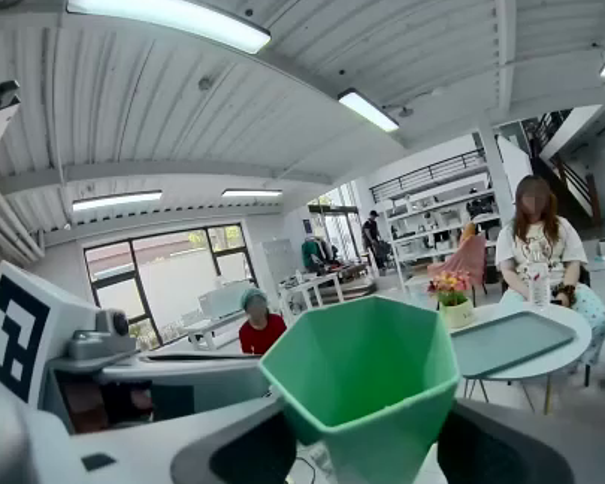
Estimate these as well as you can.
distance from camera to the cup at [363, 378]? 9 cm, roughly.
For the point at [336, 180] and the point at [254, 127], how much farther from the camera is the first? Roughly 201 cm farther from the camera.
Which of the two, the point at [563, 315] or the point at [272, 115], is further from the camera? The point at [272, 115], by depth.
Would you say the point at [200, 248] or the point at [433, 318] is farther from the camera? The point at [200, 248] is the farther one.
